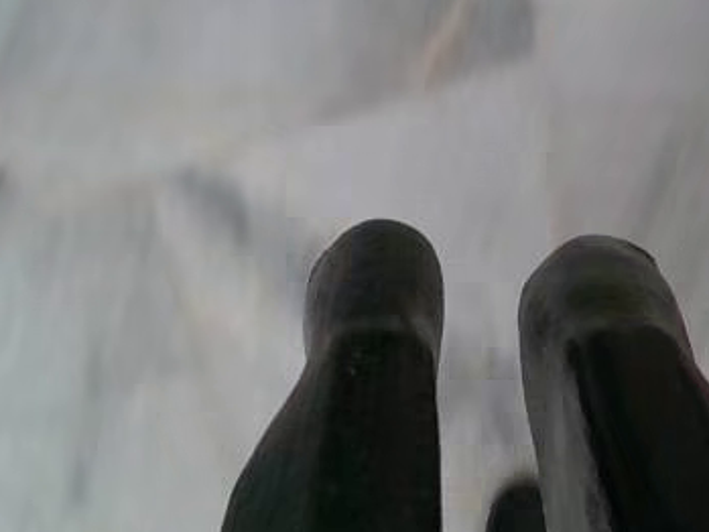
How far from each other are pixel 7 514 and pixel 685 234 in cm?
58.0

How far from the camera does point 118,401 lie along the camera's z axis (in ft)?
2.17

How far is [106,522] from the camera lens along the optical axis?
2.103 ft

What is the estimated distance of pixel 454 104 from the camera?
68.4cm

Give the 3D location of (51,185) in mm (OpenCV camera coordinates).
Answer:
(-256, -68, 711)

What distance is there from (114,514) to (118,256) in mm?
203

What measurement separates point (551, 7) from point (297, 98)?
0.792 feet

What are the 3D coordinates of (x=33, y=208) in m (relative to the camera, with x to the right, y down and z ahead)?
(-0.269, -0.049, 0.707)

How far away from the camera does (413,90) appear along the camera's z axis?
69.1cm

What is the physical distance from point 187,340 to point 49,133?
0.23 m

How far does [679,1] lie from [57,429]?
657mm

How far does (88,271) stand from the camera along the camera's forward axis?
2.251ft

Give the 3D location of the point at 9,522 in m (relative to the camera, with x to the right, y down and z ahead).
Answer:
(-0.265, 0.198, 0.652)

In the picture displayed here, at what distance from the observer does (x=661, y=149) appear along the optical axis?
2.198 feet

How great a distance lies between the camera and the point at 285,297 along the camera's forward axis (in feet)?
2.17

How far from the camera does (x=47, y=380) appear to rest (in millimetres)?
671

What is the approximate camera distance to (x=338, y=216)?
0.67 metres

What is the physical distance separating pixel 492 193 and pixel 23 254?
39.2 centimetres
